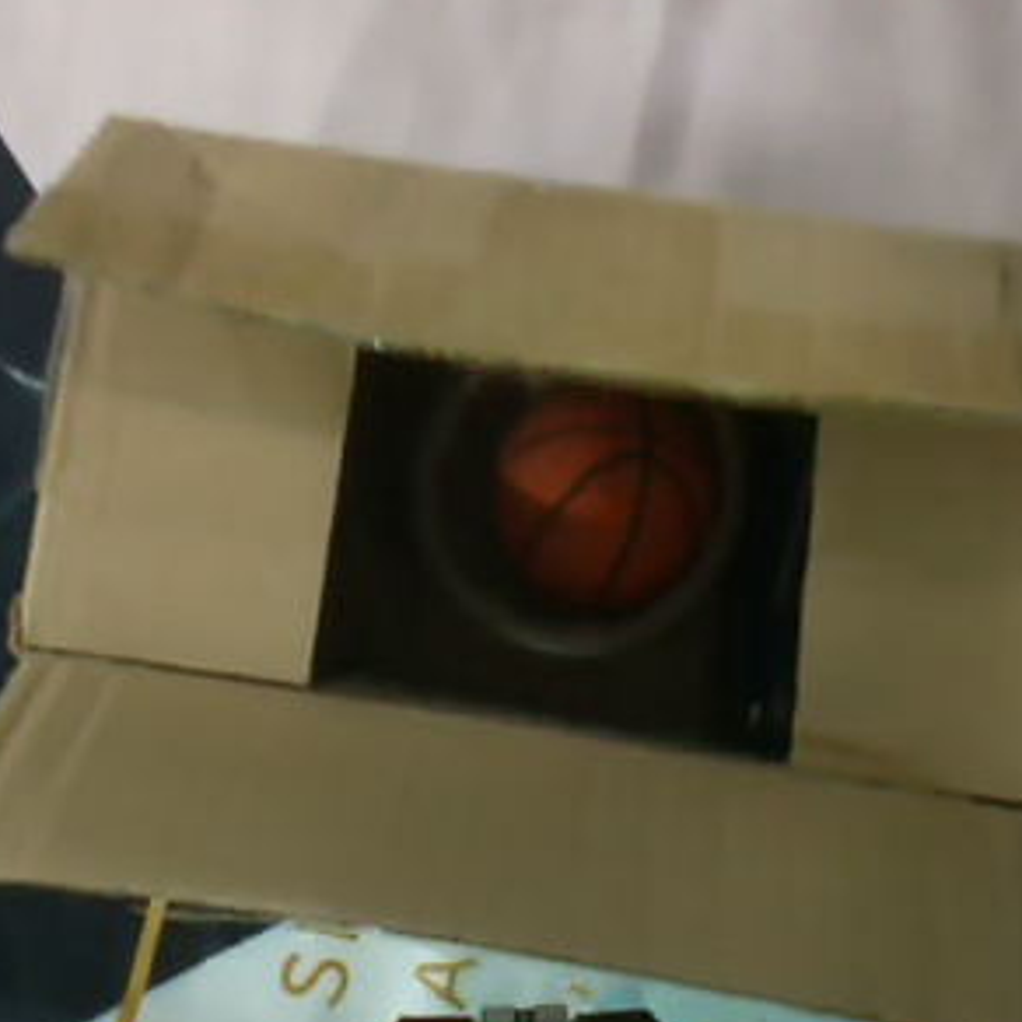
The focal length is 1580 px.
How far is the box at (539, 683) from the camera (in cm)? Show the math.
Actual size ≈ 14.8 cm
Endpoints: (494, 948), (625, 193)
Size in pixels = √((625 - 494)² + (948 - 193)²) = 766 px
Distance = focal length × actual size / size in pixels = 1580 × 14.8 / 766 = 30.5 cm
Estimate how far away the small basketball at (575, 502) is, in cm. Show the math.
Actual size ≈ 5.5 cm
Endpoints: (498, 502), (719, 502)
Size in pixels = 719 - 498 = 221 px
Distance = focal length × actual size / size in pixels = 1580 × 5.5 / 221 = 39.3 cm
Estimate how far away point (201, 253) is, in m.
0.289
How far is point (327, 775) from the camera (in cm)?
30.3
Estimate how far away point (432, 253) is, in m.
0.299
